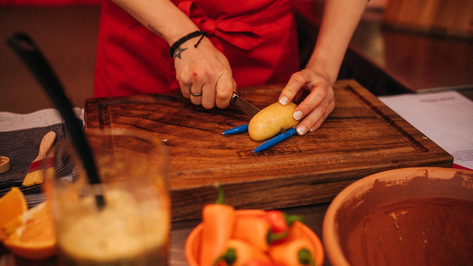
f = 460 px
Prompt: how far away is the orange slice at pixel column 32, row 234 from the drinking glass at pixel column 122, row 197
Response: 6.5 in

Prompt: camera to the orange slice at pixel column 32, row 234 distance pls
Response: 18.5 in

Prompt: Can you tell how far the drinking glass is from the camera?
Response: 14.4 in

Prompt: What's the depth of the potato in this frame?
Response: 26.1 in

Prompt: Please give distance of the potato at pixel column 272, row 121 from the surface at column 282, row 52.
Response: 11.1 in

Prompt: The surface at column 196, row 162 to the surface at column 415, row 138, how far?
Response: 13.0 in

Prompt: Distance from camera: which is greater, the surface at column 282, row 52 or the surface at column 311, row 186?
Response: the surface at column 282, row 52

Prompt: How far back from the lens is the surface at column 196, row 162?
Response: 23.5 in

